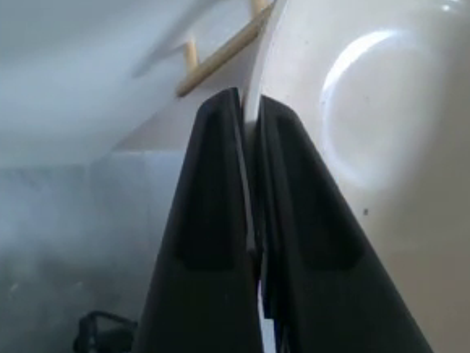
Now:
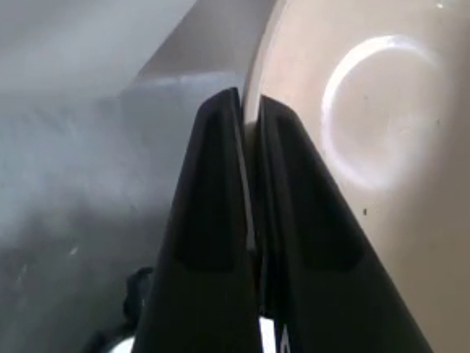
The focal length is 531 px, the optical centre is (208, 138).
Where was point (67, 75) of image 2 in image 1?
[50, 150]
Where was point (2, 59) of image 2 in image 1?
[3, 138]
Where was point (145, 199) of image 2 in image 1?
[104, 251]
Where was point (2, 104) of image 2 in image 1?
out of view
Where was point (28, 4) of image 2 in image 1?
[32, 111]
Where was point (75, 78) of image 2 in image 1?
[55, 152]
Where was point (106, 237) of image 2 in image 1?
[64, 283]
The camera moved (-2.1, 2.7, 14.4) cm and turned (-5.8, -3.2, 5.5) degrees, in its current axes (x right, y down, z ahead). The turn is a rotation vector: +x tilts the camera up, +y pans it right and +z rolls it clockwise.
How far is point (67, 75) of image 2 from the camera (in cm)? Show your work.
Same point in image 1: (50, 150)
Lens distortion: small
With the camera's turn undone = (50, 150) rotated by (5.8, 3.2, -5.5) degrees = (81, 110)
Disparity in y = 110 − 75 = 35 px
Pixels from centre = 110 − 138 = -28 px
Depth = (focal length × move down − pixels from centre × move ahead) ÷ disparity = (531 × 2.7 − (-28) × 14.4) ÷ 35 = (1433.7 − (-403.2)) ÷ 35 = 1836.9 ÷ 35 = 52.5 cm
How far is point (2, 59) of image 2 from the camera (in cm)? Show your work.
Same point in image 1: (3, 138)
Lens distortion: small
With the camera's turn undone = (3, 138) rotated by (5.8, 3.2, -5.5) degrees = (34, 103)
Disparity in y = 103 − 59 = 44 px
Pixels from centre = 103 − 138 = -35 px
Depth = (focal length × move down − pixels from centre × move ahead) ÷ disparity = (531 × 2.7 − (-35) × 14.4) ÷ 44 = (1433.7 − (-504)) ÷ 44 = 1937.7 ÷ 44 = 44.0 cm
